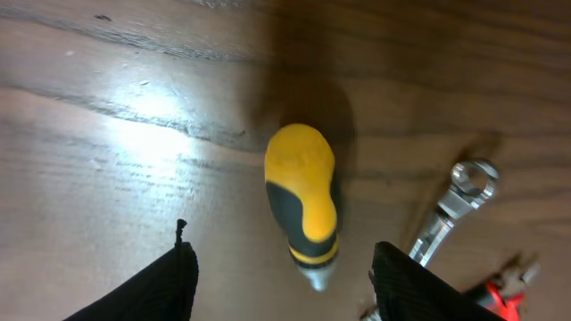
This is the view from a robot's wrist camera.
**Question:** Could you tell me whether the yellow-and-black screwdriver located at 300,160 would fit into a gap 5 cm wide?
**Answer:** Yes

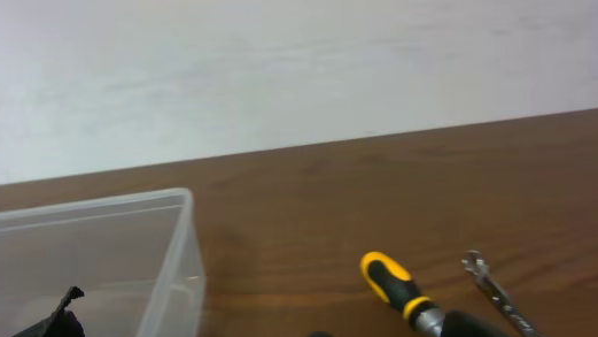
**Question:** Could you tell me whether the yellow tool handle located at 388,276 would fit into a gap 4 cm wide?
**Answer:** Yes

